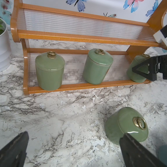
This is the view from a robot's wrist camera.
Left or right: where is the end green canister located at <130, 73> relative to the jaws?
[1] right
[2] left
1

How far forward along the gripper's axis does the end green canister located at <130, 73> sit relative to the gripper's fingertips?
[1] 280 mm
[2] 199 mm
[3] 394 mm
[4] 555 mm
1

